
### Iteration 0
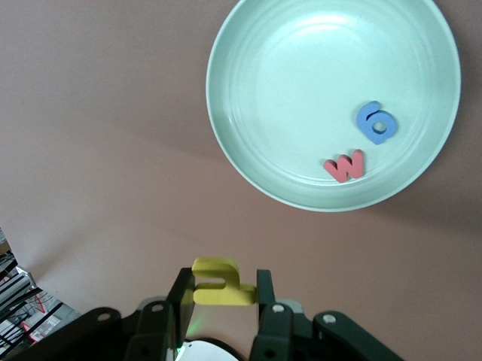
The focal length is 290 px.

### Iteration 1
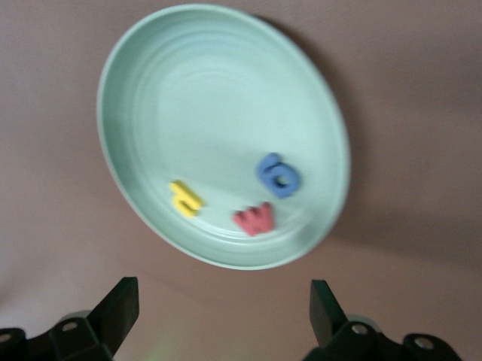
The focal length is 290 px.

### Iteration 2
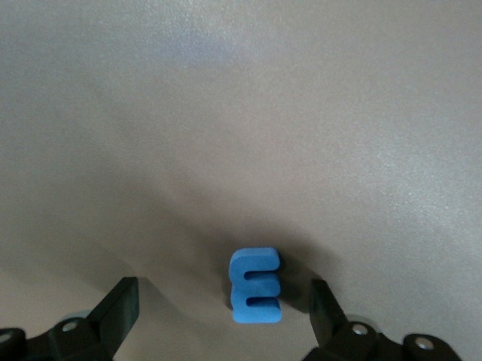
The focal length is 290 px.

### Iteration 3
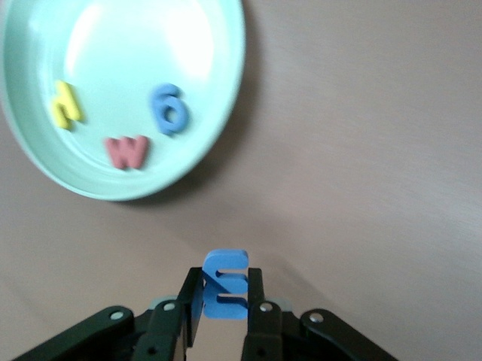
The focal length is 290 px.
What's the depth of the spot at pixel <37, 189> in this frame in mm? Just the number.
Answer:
259
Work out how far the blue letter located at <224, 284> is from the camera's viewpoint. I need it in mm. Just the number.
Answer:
148
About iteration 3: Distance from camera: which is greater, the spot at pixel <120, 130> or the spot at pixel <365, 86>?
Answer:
spot at pixel <120, 130>
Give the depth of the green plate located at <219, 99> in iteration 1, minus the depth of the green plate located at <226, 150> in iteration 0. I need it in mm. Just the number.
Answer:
-80
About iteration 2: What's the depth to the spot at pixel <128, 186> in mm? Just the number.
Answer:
137
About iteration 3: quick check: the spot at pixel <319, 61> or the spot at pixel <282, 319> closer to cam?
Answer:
spot at pixel <282, 319>
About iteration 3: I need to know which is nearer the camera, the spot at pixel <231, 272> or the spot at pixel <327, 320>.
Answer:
spot at pixel <327, 320>
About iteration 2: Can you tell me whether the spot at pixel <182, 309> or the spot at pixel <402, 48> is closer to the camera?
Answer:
spot at pixel <402, 48>
